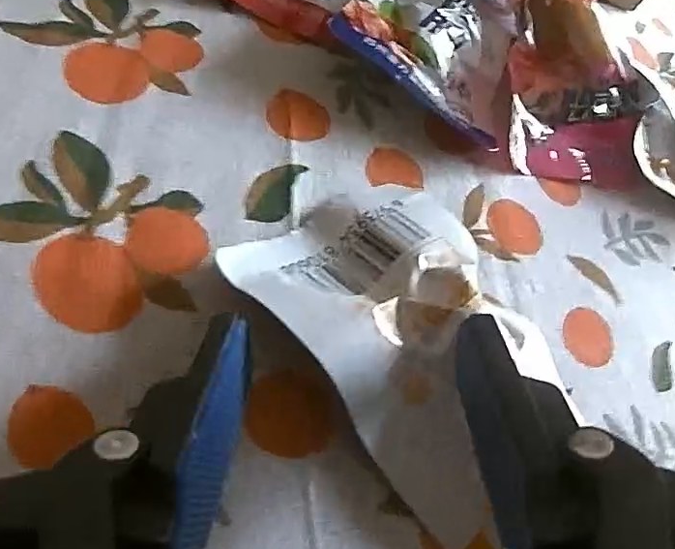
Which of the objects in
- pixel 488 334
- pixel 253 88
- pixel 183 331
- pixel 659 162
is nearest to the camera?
pixel 488 334

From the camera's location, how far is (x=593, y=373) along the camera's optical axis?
163mm

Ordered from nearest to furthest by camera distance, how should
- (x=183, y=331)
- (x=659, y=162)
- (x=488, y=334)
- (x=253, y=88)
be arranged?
(x=488, y=334)
(x=183, y=331)
(x=253, y=88)
(x=659, y=162)

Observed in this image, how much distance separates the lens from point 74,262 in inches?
5.03

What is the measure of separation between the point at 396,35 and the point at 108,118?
0.310 feet

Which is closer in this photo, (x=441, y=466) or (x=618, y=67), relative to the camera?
(x=441, y=466)

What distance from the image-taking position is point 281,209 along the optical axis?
15.5 cm

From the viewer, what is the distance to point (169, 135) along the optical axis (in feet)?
0.501

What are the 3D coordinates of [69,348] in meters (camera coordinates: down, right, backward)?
(0.017, -0.057, -0.119)

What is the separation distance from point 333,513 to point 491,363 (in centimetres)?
4.9

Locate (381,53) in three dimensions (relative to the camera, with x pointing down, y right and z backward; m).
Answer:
(-0.065, 0.013, -0.168)

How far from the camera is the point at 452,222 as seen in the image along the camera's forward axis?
0.515 ft

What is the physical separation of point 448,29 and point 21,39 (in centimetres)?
14.0

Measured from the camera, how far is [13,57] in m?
0.145

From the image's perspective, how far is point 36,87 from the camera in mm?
143

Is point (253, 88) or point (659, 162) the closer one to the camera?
point (253, 88)

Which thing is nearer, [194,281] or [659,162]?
[194,281]

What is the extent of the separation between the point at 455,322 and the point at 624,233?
0.101m

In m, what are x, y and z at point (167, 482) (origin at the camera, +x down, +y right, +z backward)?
(0.029, -0.023, -0.076)

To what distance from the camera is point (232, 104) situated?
0.165m

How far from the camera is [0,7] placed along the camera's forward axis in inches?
5.91

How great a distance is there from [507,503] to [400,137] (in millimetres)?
127

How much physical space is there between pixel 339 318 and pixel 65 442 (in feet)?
0.216
